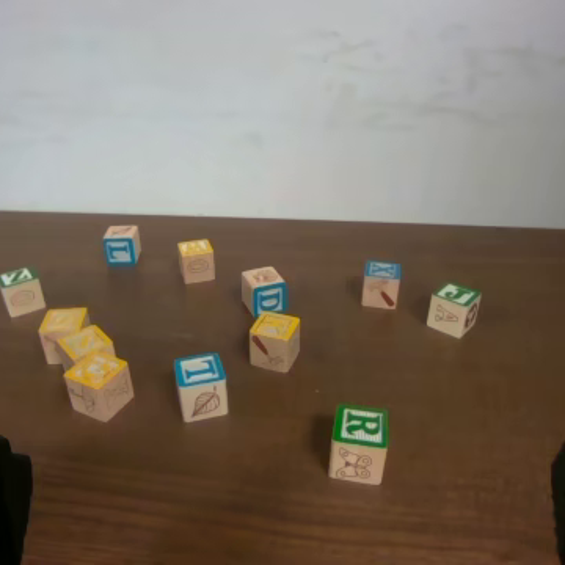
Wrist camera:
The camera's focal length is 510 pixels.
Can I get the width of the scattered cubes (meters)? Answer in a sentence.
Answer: The width of the scattered cubes is 0.030 m.
